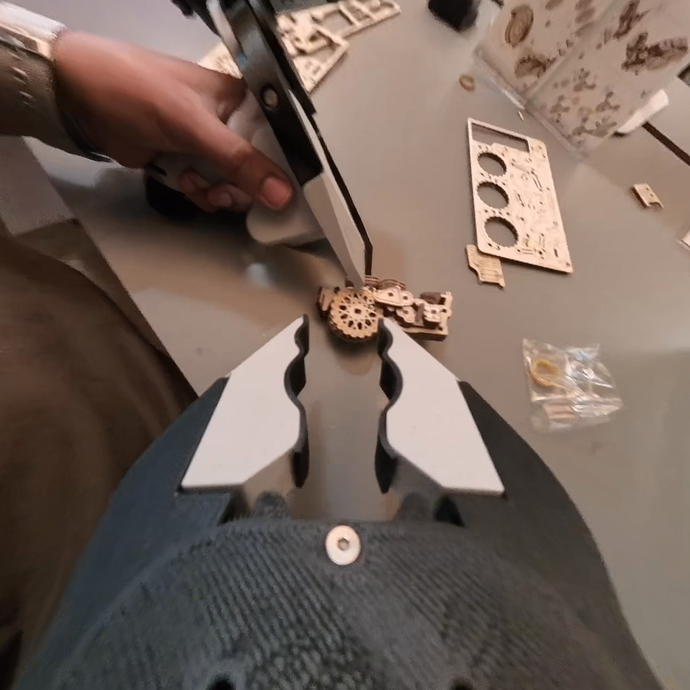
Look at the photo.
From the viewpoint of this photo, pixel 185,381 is 177mm away.
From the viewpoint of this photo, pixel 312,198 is 152mm away.
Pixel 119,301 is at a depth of 189mm.
